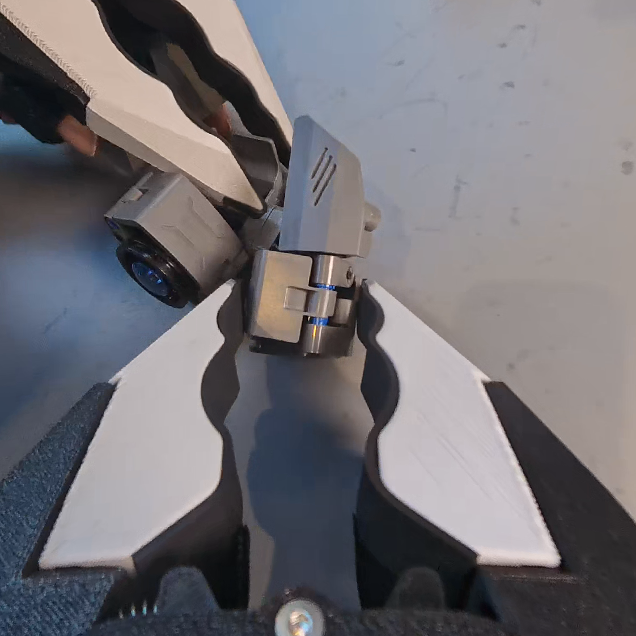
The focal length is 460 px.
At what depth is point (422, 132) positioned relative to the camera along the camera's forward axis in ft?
0.61

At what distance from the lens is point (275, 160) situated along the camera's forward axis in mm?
170

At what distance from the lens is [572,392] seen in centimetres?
14.2

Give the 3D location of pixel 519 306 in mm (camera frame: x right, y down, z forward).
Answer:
(66, -4, 154)

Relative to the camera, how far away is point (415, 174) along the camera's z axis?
0.591ft

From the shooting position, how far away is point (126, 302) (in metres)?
0.20

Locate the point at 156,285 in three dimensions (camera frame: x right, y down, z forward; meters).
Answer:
(-0.057, -0.012, 0.160)

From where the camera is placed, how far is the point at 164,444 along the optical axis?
7.8 cm

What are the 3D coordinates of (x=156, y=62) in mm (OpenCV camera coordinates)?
(-66, -104, 186)

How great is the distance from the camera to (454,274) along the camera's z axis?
164mm

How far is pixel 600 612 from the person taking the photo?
5.7 cm

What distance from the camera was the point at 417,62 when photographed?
0.20 metres
